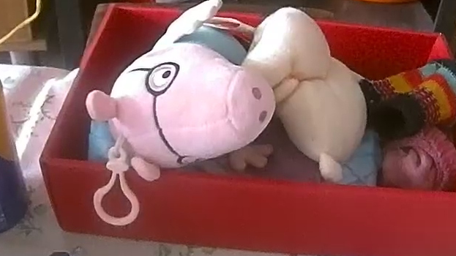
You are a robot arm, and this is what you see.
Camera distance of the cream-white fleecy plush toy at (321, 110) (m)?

Around 0.32 metres.

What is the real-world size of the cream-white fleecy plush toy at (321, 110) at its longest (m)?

Best guess, 0.10 metres.

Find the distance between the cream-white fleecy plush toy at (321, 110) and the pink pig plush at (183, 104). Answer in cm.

Approximately 9 centimetres.

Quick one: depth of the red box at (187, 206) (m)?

Looks like 0.33 metres.

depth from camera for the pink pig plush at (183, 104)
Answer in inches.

Around 11 inches.

